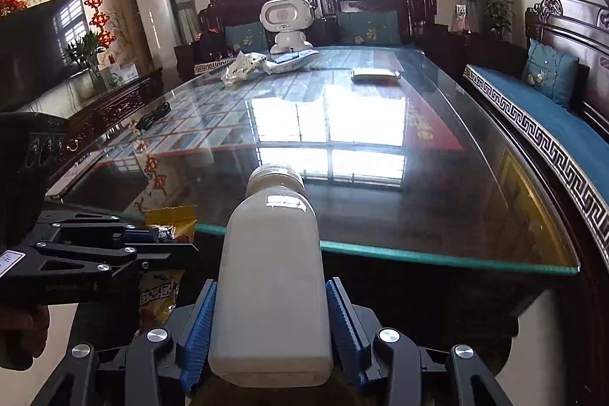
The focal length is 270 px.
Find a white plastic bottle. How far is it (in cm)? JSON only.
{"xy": [272, 274], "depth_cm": 10.6}
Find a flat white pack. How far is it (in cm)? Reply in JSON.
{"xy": [374, 75], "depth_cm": 55.2}
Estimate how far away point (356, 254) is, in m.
0.208
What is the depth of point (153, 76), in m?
1.852
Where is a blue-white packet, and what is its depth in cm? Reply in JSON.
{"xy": [293, 59], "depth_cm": 72.8}
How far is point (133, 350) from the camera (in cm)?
6.6
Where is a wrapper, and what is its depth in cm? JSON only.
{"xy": [170, 222], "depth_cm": 20.2}
